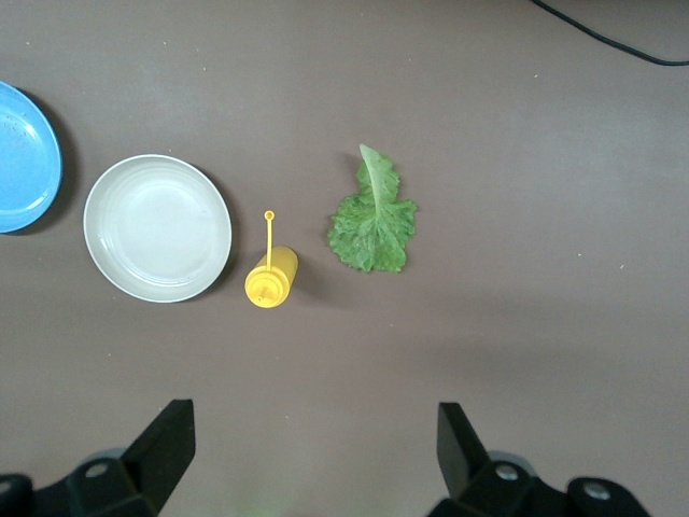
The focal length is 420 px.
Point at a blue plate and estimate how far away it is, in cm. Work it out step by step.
Pixel: (22, 156)
Opposite edges: (31, 99), (31, 223)
Size in pixels = 223 − 99 = 124 px
True size ≈ 15.9 cm
Depth = focal length × true size / size in pixels = 420 × 15.9 / 124 = 53.9 cm
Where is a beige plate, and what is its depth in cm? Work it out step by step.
Pixel: (157, 226)
Opposite edges: (83, 228), (231, 228)
Size in pixels = 231 − 83 = 148 px
True size ≈ 19.9 cm
Depth = focal length × true size / size in pixels = 420 × 19.9 / 148 = 56.5 cm
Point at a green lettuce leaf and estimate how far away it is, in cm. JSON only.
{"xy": [374, 221], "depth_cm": 55.4}
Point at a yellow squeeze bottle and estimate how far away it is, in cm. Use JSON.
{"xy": [270, 284], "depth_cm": 43.7}
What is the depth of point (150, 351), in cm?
61.1
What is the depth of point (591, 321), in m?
0.602
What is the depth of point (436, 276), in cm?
59.0
